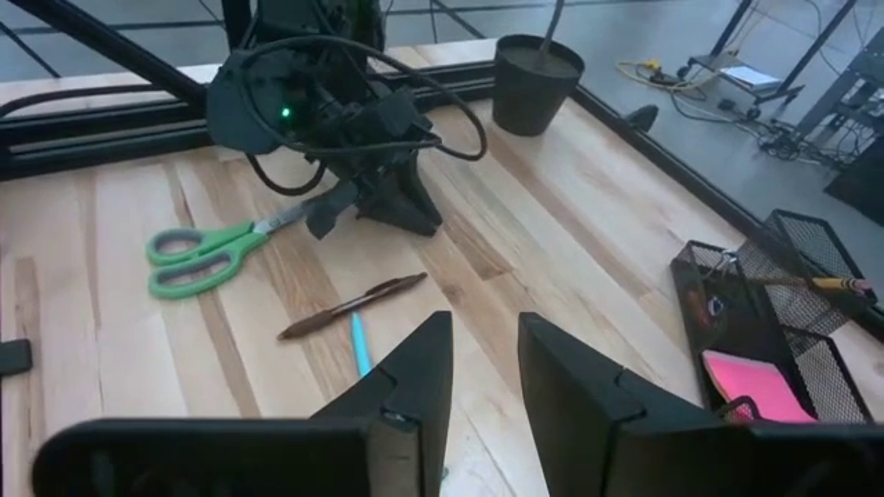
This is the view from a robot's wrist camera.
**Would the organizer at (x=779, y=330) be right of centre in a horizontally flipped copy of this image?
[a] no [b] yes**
a

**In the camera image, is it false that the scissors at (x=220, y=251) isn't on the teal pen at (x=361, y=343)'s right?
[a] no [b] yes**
a

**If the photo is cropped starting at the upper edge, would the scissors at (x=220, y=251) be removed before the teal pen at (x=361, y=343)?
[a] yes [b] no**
a

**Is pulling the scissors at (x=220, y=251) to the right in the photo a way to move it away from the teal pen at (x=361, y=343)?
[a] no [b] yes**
a

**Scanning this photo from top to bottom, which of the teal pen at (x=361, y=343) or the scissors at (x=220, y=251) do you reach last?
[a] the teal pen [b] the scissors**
a

